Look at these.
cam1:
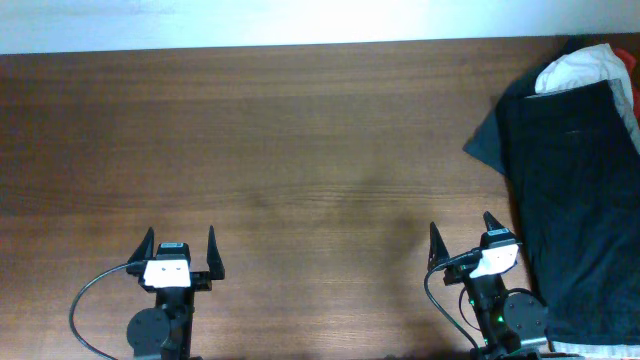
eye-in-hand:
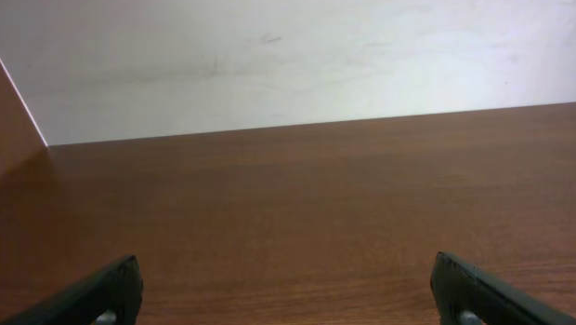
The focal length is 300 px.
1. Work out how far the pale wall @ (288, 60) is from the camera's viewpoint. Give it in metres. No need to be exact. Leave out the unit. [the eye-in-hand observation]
0.57
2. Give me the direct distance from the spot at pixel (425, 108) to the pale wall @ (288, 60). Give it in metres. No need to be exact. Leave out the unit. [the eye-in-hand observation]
0.29
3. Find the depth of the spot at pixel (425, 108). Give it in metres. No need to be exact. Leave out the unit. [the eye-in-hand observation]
0.61
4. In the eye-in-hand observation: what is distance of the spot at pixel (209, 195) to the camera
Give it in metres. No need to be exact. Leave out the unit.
0.44
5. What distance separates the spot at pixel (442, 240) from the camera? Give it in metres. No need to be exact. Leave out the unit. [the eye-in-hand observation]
0.33
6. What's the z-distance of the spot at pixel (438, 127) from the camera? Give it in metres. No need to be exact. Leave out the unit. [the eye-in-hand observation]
0.56
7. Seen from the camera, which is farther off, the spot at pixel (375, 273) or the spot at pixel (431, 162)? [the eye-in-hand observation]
spot at pixel (431, 162)
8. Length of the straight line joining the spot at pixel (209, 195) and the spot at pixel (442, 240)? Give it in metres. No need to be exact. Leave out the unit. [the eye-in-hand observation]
0.31
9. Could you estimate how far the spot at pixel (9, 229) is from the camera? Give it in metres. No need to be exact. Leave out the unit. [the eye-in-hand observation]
0.42
